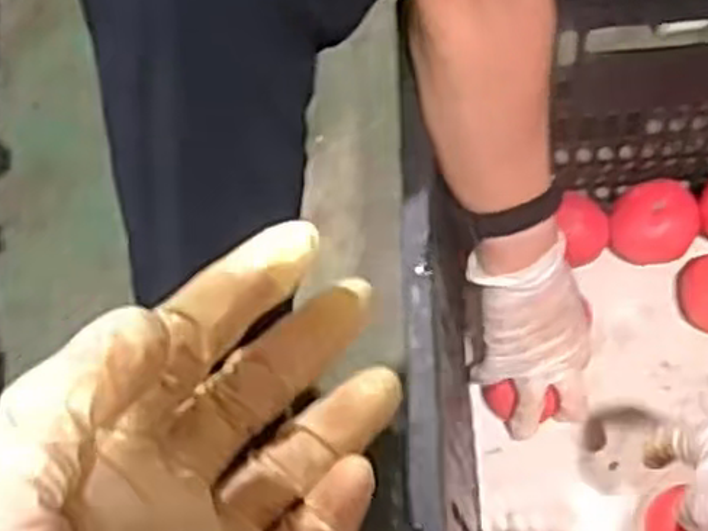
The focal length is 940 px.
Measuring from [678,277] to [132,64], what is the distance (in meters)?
0.50

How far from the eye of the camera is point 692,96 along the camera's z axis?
710 mm

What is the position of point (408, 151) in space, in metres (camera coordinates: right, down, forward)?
(0.035, -0.068, 0.580)

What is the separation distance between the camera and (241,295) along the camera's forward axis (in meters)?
0.24

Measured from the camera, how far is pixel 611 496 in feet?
2.41

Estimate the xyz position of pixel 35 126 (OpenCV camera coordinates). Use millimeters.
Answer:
(-343, -150, 1147)

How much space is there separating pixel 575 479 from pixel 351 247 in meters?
0.33

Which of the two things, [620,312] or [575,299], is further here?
[620,312]

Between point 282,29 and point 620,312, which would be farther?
point 620,312

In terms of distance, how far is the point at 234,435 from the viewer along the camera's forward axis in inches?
10.56

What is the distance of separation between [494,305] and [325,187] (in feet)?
1.00

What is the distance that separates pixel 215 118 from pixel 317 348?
0.938ft

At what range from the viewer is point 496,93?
1.828 feet

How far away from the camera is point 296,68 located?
541mm

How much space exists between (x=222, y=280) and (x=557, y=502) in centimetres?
56.7

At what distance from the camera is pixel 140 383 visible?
22.0 centimetres

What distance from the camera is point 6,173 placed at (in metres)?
1.12

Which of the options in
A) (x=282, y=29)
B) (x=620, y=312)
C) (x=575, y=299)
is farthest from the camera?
(x=620, y=312)

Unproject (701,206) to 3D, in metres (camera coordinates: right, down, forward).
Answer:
(0.304, -0.053, 0.794)

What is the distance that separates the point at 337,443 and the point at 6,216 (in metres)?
0.92

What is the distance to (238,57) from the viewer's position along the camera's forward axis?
50.4 centimetres

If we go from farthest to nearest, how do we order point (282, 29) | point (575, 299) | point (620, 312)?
point (620, 312) → point (575, 299) → point (282, 29)
